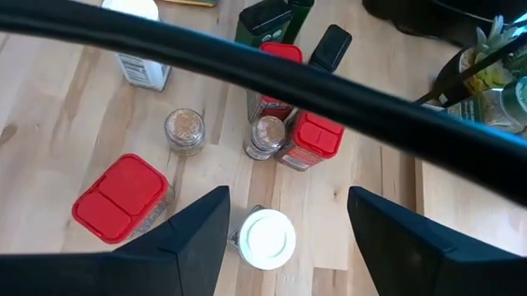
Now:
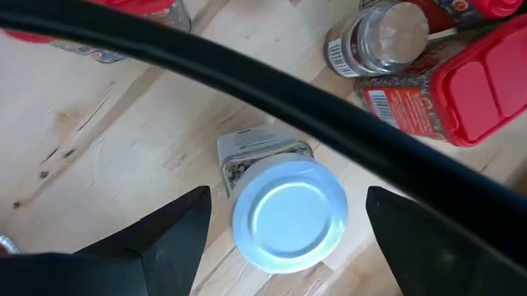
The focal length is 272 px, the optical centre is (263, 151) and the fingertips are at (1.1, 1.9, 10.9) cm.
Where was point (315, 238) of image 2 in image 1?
[284, 245]
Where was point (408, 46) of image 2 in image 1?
[276, 133]
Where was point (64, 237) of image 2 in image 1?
out of view
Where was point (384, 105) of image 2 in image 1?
[293, 160]
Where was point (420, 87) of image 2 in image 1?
[294, 145]
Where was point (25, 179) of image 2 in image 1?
out of view
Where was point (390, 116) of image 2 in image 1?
[299, 163]
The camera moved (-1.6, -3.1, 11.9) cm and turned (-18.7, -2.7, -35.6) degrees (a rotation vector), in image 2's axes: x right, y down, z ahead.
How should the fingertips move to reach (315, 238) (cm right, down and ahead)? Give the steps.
In image 1: (284, 245)
Lens distortion: small
Without the rotation = (284, 245) rotated by (18.7, 2.7, 35.6) degrees = (265, 157)
Disparity in y = 157 - 238 = -81 px
Pixels from centre = 157 - 151 = 6 px
Depth = (focal length * move down - pixels from centre * move ahead) / disparity = (272 * (-3.1) - 6 * 11.9) / (-81) = (-843.2 - 71.4) / (-81) = -914.6 / (-81) = 11.3 cm
Right of the camera = (x - centre x) * depth / focal length = (315 - 263) * 11.3 / 272 = 2.2 cm
Down from the camera = (y - centre y) * depth / focal length = (238 - 151) * 11.3 / 272 = 3.6 cm
Offset = (right, down, depth) - fingertips = (2.2, 3.6, 11.3) - (1.1, 1.9, 10.9) = (1.1, 1.7, 0.4) cm
Between the fingers? no
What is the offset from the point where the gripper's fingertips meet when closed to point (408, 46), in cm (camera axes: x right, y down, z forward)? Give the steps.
In image 1: (276, 133)
Lens distortion: small
Without the rotation = (276, 133) rotated by (18.7, 2.7, 35.6) degrees = (326, 61)
Disparity in x = 326 - 408 = -82 px
Pixels from centre = 326 - 263 = 63 px
Depth = (focal length * move right - pixels from centre * move ahead) / disparity = (272 * (-1.6) - 63 * 11.9) / (-82) = (-435.2 - 749.7) / (-82) = -1184.9 / (-82) = 14.5 cm
Right of the camera = (x - centre x) * depth / focal length = (408 - 263) * 14.5 / 272 = 7.7 cm
Down from the camera = (y - centre y) * depth / focal length = (46 - 151) * 14.5 / 272 = -5.6 cm
Offset = (right, down, depth) - fingertips = (7.7, -5.6, 14.5) - (1.1, 1.9, 10.9) = (6.6, -7.5, 3.6) cm
Between the fingers? no
